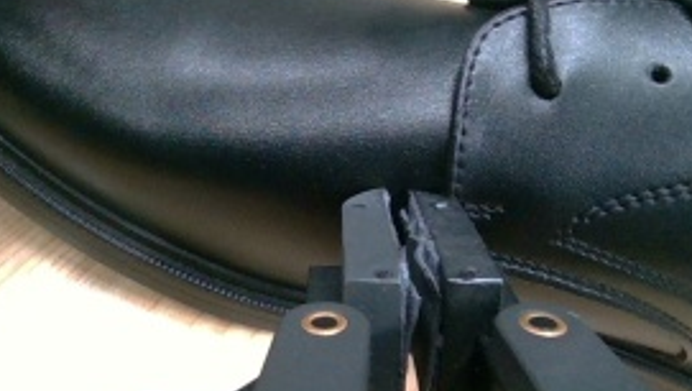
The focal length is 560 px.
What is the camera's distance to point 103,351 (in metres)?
0.13

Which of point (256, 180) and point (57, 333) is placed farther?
point (57, 333)

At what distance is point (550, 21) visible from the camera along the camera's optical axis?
10.3cm

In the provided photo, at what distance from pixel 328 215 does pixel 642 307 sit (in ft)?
0.21

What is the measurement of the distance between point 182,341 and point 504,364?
9.4 centimetres

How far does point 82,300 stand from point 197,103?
0.06m

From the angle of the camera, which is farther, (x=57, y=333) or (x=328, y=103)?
(x=57, y=333)

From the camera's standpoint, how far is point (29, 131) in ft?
0.37

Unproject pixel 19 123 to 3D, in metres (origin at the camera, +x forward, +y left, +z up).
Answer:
(0.114, 0.067, 0.015)

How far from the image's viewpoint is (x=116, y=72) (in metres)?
0.11

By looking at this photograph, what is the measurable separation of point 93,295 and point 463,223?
9.5 centimetres

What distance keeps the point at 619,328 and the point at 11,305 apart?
0.446 feet

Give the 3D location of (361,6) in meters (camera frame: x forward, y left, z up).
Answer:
(0.124, -0.003, 0.041)

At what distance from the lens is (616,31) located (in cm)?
10.1

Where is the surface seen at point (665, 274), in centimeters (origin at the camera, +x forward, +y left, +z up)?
(10.0, -5.8, -1.4)

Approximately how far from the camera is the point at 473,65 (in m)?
0.10

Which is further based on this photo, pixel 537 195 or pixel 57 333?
pixel 57 333

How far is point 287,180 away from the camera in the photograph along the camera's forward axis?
0.349ft

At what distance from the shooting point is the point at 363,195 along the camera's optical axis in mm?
104

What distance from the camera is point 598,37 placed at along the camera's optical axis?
0.332 feet

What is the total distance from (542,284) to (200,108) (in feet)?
0.24
